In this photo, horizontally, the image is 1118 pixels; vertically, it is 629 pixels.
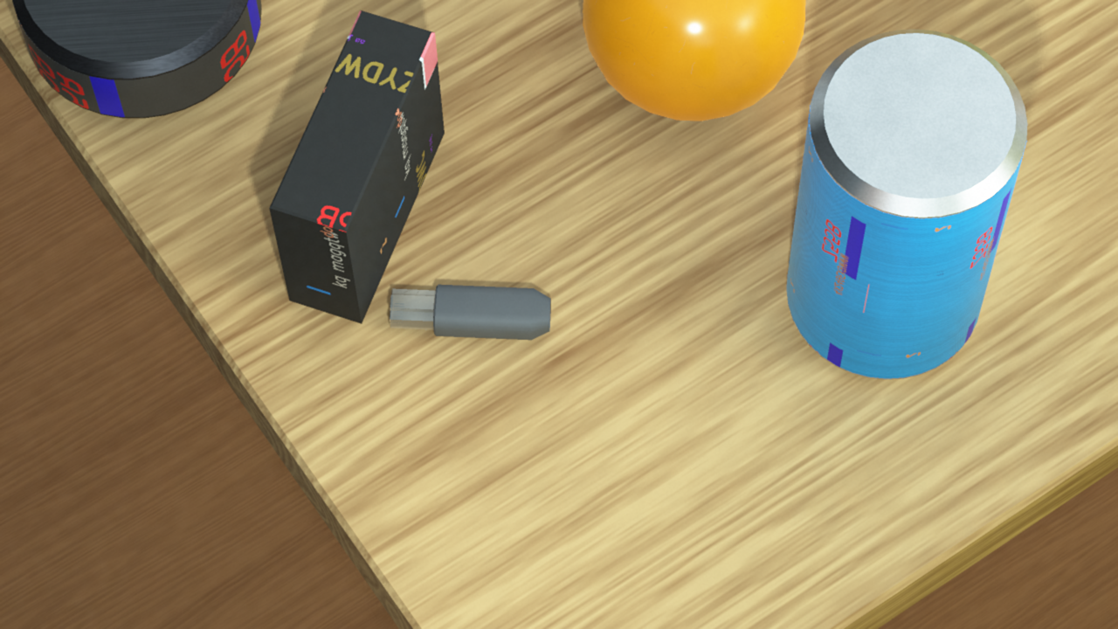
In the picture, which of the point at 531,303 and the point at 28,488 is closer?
the point at 531,303

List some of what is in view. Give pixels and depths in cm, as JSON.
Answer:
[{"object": "can", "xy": [902, 201], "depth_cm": 83.3}]

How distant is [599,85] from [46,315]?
98.2 cm

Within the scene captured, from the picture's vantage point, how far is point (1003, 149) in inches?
33.05

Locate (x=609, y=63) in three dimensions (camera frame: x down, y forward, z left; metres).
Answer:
(-0.085, 0.950, -0.017)

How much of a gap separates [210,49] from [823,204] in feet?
0.77

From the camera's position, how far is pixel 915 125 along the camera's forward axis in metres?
0.84

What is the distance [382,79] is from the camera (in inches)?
36.08

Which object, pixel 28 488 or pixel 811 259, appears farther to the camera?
pixel 28 488

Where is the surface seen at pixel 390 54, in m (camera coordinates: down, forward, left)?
(-0.085, 0.921, 0.055)

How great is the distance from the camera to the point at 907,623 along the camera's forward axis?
179.7 cm

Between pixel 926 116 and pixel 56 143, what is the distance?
1.21 meters

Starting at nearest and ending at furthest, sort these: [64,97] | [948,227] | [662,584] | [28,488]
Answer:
[948,227] → [662,584] → [64,97] → [28,488]

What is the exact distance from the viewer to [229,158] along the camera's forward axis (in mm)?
982

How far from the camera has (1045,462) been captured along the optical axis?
927 millimetres

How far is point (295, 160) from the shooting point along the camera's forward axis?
90.3 centimetres

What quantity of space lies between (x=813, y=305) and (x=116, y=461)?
3.330 feet

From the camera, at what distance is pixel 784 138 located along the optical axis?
0.98 meters
